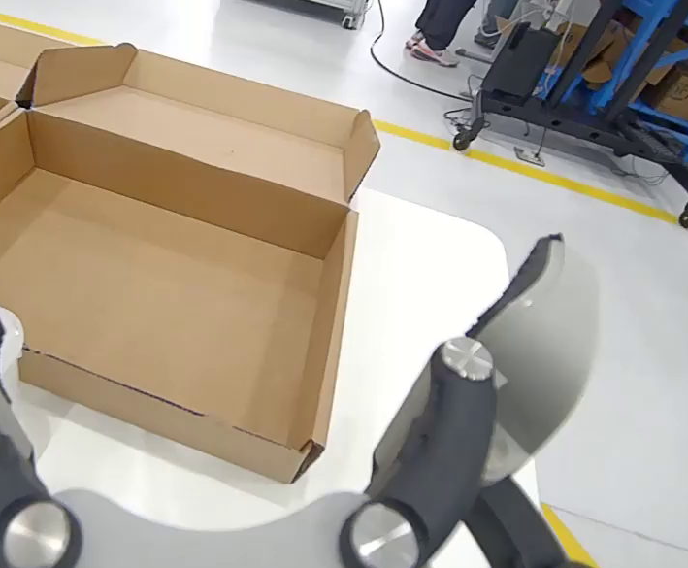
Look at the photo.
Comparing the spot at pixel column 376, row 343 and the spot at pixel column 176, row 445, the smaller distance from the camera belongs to the spot at pixel column 176, row 445.
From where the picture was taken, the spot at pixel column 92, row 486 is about 270 mm away.
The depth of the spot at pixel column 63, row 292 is 334 mm.
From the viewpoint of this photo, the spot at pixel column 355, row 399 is 374 mm away.
